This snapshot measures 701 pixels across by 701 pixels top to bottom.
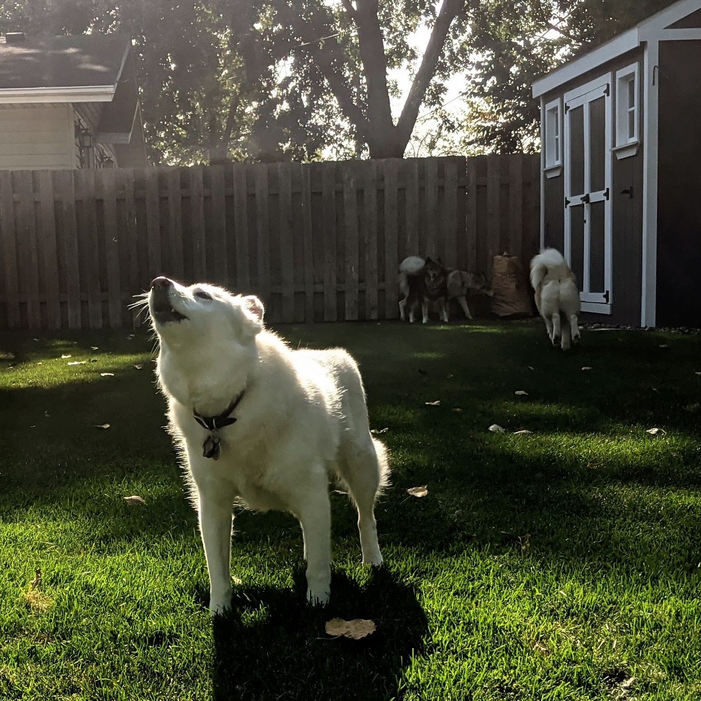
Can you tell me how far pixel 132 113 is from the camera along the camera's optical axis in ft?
67.0

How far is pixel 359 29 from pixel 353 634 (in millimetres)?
24742

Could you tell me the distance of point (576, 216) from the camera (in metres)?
12.9

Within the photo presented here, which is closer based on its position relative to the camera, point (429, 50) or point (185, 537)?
point (185, 537)

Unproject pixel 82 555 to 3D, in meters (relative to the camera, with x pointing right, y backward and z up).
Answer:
(-0.96, -3.29, -0.74)

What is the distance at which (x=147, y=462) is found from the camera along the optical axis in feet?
15.2

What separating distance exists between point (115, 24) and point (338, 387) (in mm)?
27289

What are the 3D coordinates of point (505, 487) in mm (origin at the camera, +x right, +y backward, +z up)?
(691, -3975, -608)

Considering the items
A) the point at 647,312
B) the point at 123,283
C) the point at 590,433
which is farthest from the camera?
the point at 123,283

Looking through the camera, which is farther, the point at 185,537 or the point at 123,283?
the point at 123,283

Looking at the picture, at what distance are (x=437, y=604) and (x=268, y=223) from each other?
1067 centimetres

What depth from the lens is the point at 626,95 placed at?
1185 centimetres

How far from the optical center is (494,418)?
18.0ft

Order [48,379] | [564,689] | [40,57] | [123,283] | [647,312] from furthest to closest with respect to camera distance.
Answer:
1. [40,57]
2. [123,283]
3. [647,312]
4. [48,379]
5. [564,689]

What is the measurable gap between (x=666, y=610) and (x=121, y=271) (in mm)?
11518

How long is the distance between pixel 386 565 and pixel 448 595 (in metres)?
0.36

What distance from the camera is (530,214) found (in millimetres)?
12913

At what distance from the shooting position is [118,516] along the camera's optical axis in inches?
148

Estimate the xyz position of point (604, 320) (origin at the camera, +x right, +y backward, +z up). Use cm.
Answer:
(356, -1242, 41)

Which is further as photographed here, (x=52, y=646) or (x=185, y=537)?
(x=185, y=537)

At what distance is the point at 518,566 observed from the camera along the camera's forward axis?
301 centimetres

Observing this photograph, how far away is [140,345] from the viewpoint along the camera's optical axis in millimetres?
10204

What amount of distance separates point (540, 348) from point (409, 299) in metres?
4.20
